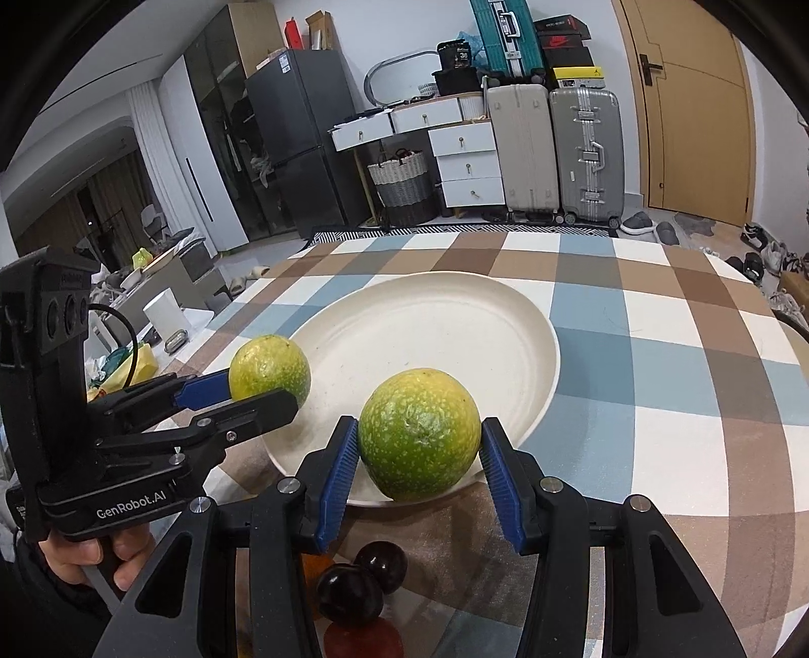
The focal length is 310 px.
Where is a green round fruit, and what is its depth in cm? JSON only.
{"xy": [419, 423], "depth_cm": 10.3}
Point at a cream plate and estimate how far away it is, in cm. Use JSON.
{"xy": [464, 325], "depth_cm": 23.3}
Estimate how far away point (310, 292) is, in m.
0.37
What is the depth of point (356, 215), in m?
2.21
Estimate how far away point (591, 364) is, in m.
0.18
